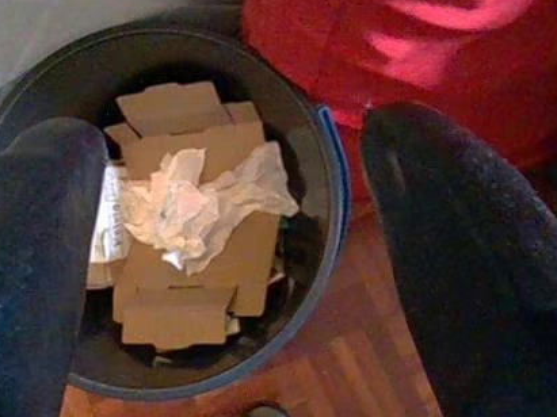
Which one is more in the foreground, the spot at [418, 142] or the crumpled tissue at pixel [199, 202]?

the spot at [418, 142]

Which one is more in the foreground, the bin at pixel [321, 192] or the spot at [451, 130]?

the spot at [451, 130]

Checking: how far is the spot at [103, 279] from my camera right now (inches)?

20.9 inches

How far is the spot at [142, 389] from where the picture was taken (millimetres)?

416 millimetres

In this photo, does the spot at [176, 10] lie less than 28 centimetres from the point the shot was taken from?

no

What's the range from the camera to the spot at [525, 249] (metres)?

0.065 metres

